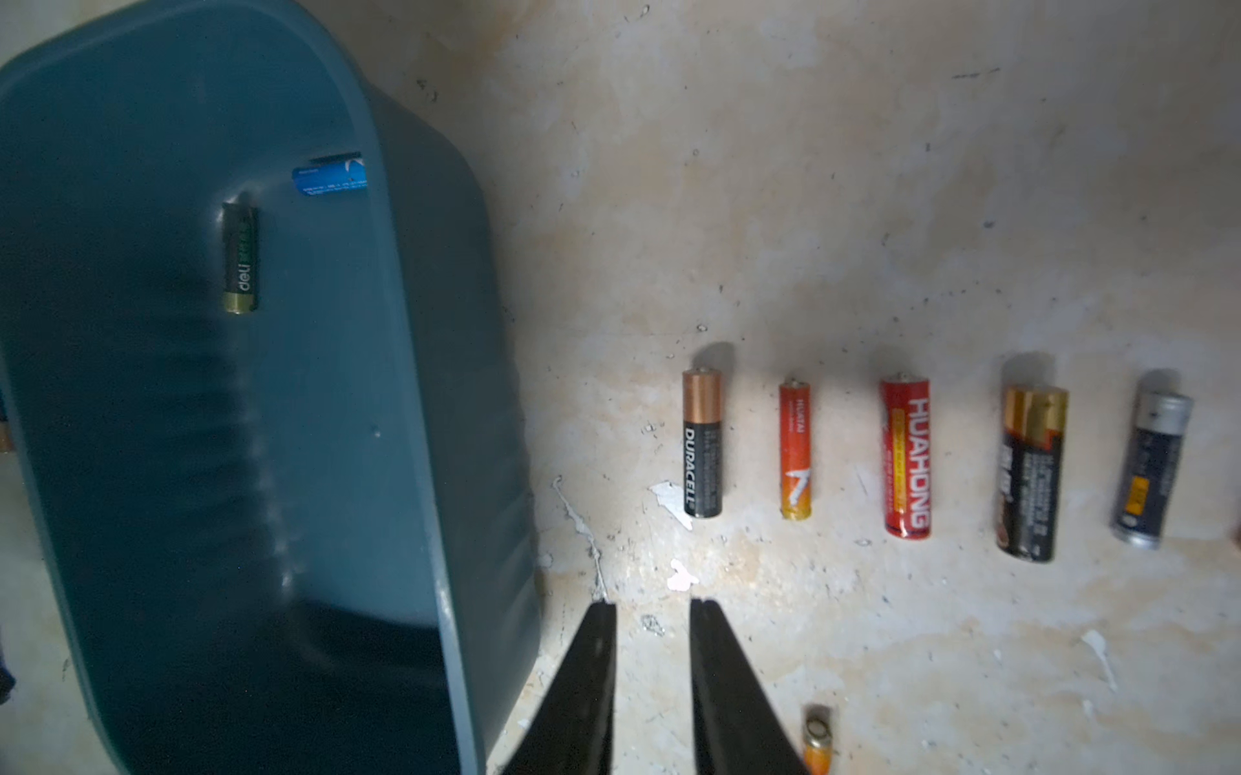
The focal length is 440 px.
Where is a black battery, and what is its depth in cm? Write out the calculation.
Location: (1036, 407)
Opposite edges: (1022, 559), (1037, 387)
Span in pixels = √((1037 − 1022)² + (559 − 387)²) = 173 px
True span ≈ 4.9 cm
Distance = focal length × true span ÷ span in pixels = 440 × 4.9 ÷ 173 = 12.5 cm
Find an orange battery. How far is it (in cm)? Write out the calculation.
Location: (795, 391)
Opposite edges: (795, 380), (796, 520)
Span in pixels = √((796 − 795)² + (520 − 380)²) = 140 px
True span ≈ 4.4 cm
Distance = focal length × true span ÷ span in pixels = 440 × 4.4 ÷ 140 = 13.8 cm
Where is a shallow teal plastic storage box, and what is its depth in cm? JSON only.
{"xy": [273, 464], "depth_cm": 20.5}
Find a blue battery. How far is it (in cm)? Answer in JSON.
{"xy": [333, 173], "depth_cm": 16.9}
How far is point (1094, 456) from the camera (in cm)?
13.4
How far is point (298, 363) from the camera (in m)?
0.194
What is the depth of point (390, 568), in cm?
19.8
